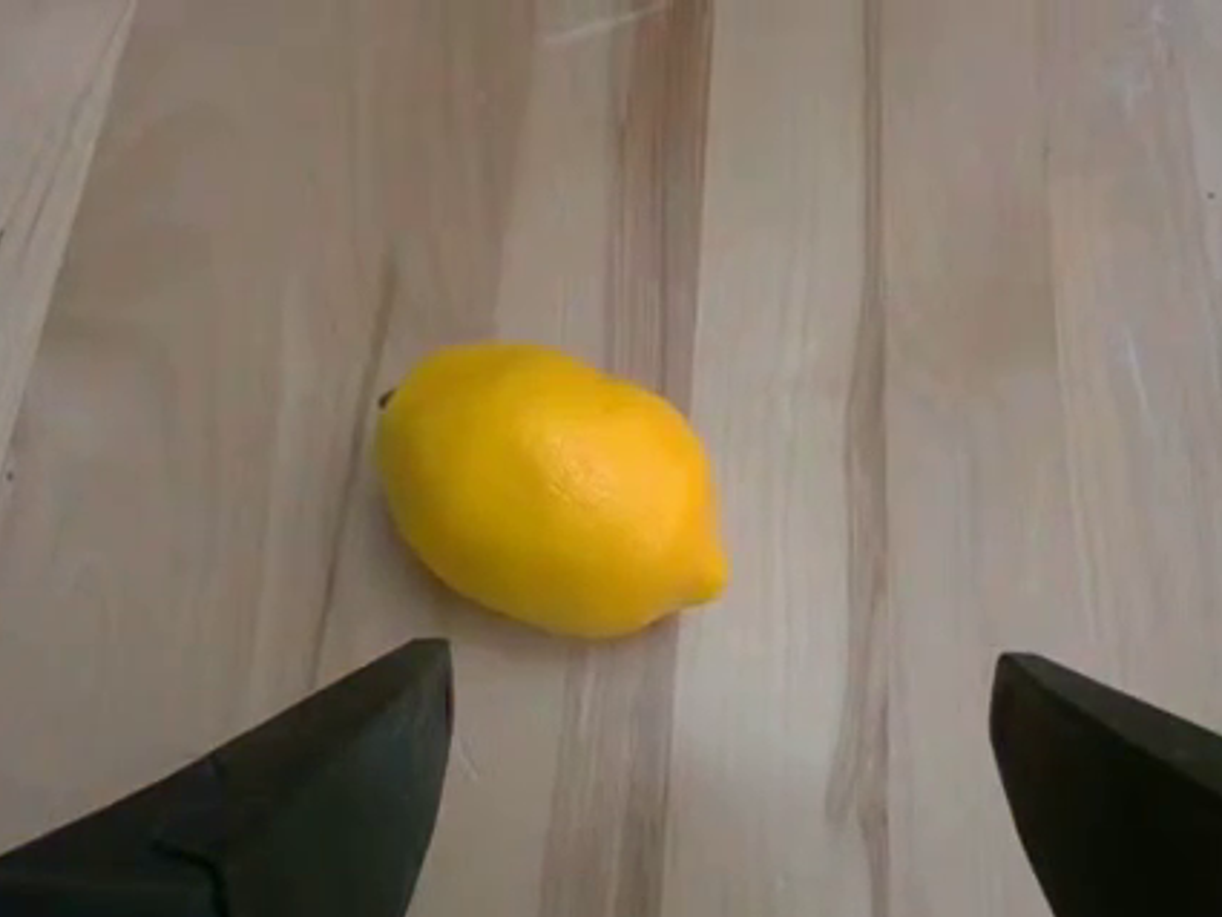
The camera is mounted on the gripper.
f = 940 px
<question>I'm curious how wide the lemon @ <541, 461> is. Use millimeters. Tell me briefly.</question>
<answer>Looks like 46 millimeters.</answer>
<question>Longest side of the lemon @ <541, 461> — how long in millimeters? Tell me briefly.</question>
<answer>Looks like 69 millimeters.</answer>
